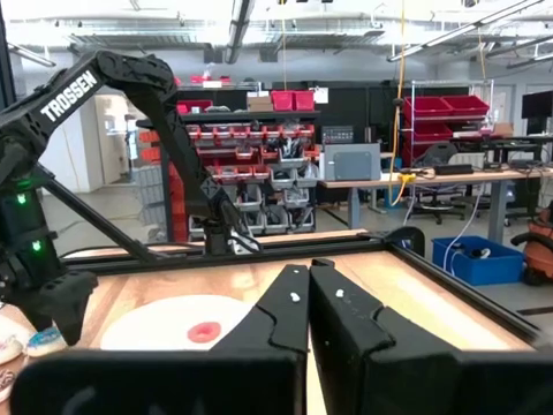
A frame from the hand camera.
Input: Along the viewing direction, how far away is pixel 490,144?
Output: 9.9 feet.
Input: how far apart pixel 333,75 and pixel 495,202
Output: 9.4 feet.
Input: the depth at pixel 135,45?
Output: 15.9 feet.
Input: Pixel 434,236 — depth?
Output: 10.2 feet.
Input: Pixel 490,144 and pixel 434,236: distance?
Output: 2.8 feet.
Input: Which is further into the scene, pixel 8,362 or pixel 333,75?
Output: Pixel 333,75.
